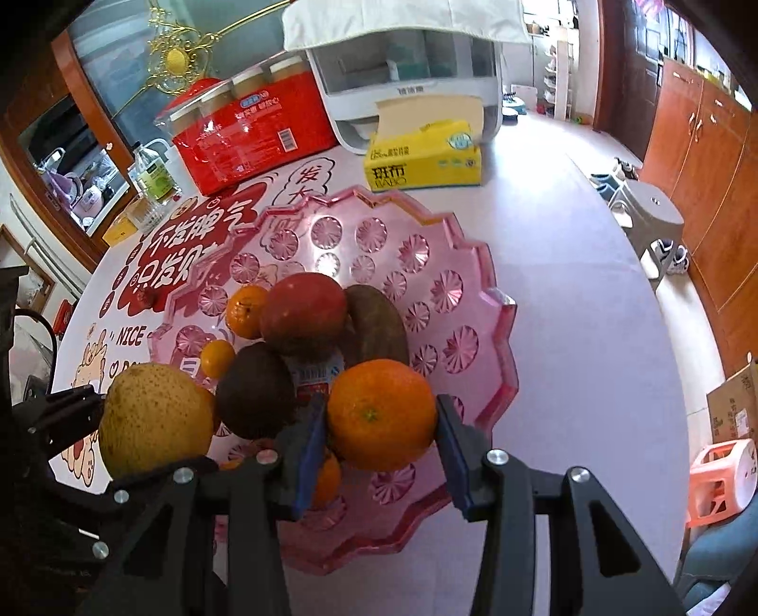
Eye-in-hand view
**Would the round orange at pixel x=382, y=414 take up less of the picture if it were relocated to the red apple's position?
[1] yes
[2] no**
1

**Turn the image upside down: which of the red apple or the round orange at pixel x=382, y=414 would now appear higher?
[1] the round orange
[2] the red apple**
1

